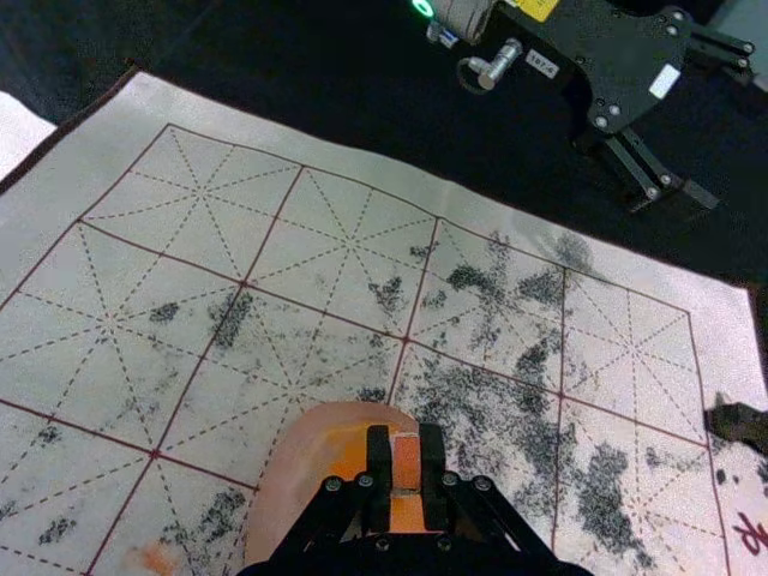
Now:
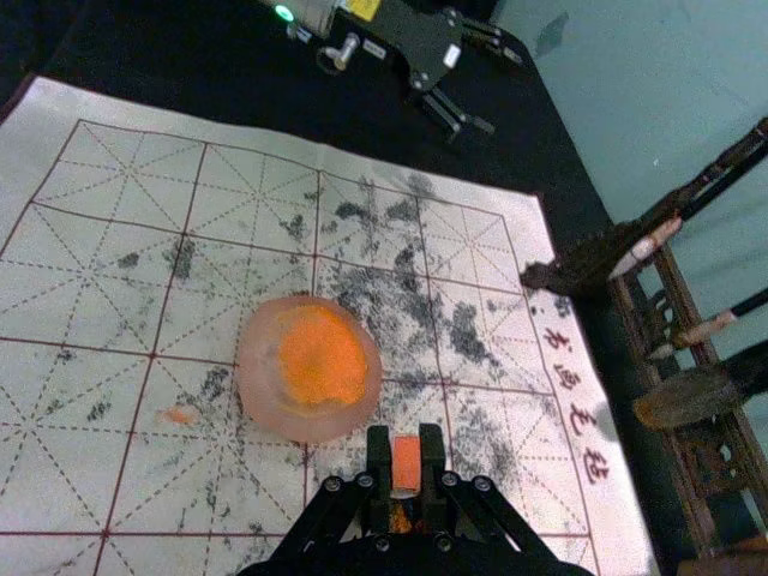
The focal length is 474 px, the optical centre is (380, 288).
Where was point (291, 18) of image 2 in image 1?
[430, 14]
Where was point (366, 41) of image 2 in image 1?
[532, 51]
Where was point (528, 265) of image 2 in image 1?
[721, 400]
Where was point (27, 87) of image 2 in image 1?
[124, 82]
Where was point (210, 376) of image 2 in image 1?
[219, 501]
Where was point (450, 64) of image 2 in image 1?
[659, 94]
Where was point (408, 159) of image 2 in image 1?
[563, 213]
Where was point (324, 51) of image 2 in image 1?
[467, 62]
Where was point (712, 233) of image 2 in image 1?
out of view
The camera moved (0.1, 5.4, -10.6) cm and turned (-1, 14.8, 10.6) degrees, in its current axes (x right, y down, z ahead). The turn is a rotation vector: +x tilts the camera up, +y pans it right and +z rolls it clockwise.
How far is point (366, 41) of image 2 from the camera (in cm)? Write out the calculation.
Match in image 1: (532, 51)
Lens distortion: small
With the camera's turn undone = (532, 51) rotated by (1, -14.8, -10.6) degrees = (361, 37)
Parallax in x = 361 - 366 = -5 px, too small to triangulate
Depth by eye: about 35.4 cm
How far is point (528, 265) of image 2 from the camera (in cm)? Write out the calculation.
Match in image 1: (721, 400)
Lens distortion: small
With the camera's turn undone = (721, 400) rotated by (1, -14.8, -10.6) degrees = (573, 332)
Parallax in y = 332 - 265 = 67 px
Pixels from centre = 332 - 288 = 44 px
Depth = (focal length * move down - pixels from centre * move ahead) / parallax = (474 * 5.4 - 44 * (-10.6)) / 67 = (2559.6 - (-466.4)) / 67 = 3026 / 67 = 45.2 cm
